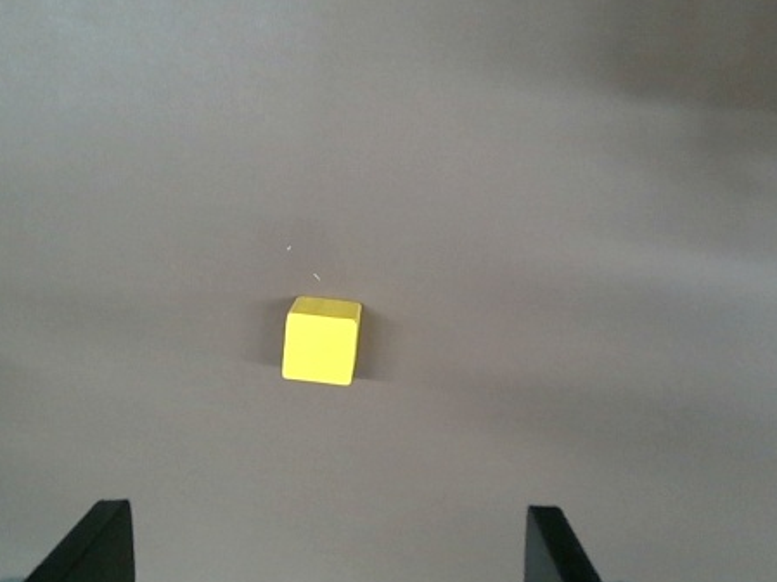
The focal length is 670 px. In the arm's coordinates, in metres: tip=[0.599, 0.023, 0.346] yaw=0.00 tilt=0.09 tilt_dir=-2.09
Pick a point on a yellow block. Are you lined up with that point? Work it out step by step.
Yellow block: pixel (324, 326)
Spot straight below the gripper: (381, 267)
Gap right in the image ~ -0.038 m
Gap up in the image ~ -0.033 m
Image right, in the arm's axes = (cos(yaw), sin(yaw)) = (cos(0.00), sin(0.00)) = (1.000, 0.000)
Image up, in the arm's axes = (-sin(yaw), cos(yaw)) = (0.000, 1.000)
Move = gap right * image right + gap up * image up = -0.038 * (1.000, 0.000) + (-0.033) * (0.000, 1.000) = (-0.038, -0.033) m
New position = tip + move = (0.599, 0.023) + (-0.038, -0.033) = (0.561, -0.010) m
Distance to move = sqrt((-0.038)**2 + (-0.033)**2) = 0.050 m
Lined up (within 0.02 m)? 0.050 >= 0.02, so no
